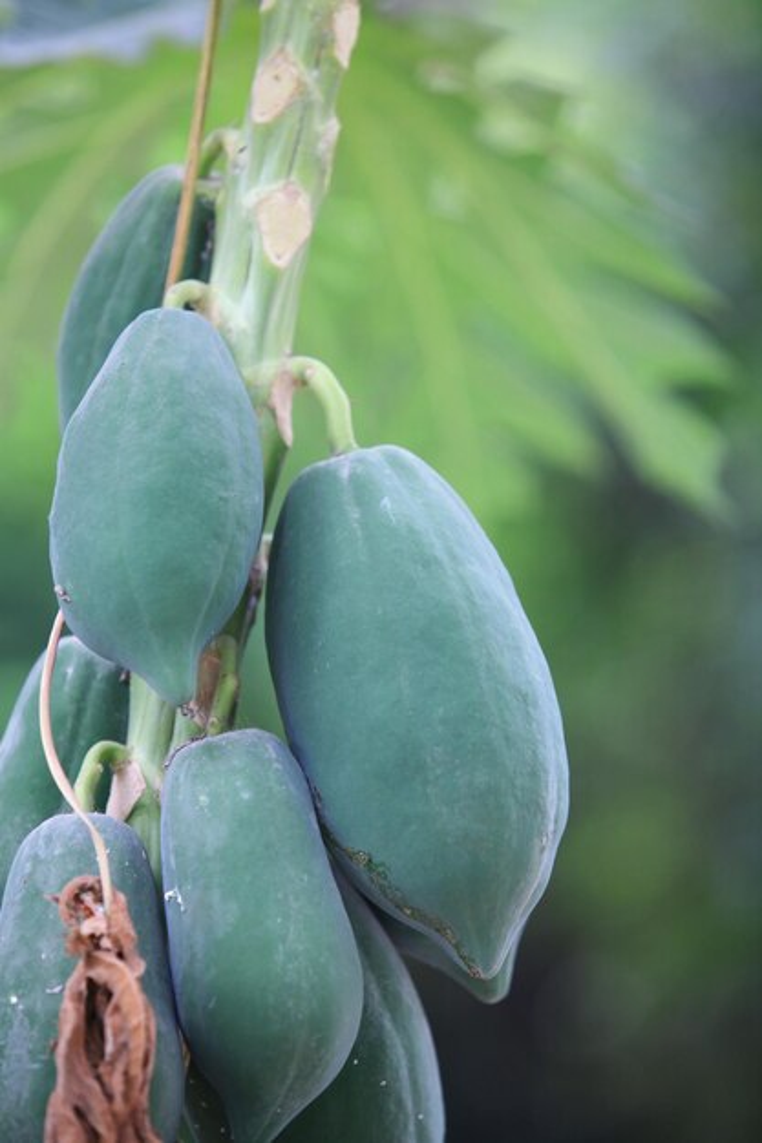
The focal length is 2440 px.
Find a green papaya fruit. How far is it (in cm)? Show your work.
Pixel: (415, 702)
Endpoints: (346, 457), (496, 972)
Size in the image = sqrt((496 - 346)^2 + (972 - 457)^2) = 536 px
Physical size: about 19.5 cm
Depth = focal length * physical size / size in the image = 2440 * 19.5 / 536 = 88.8 cm
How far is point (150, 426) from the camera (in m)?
0.898
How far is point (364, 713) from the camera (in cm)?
87.7
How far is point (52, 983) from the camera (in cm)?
83.7
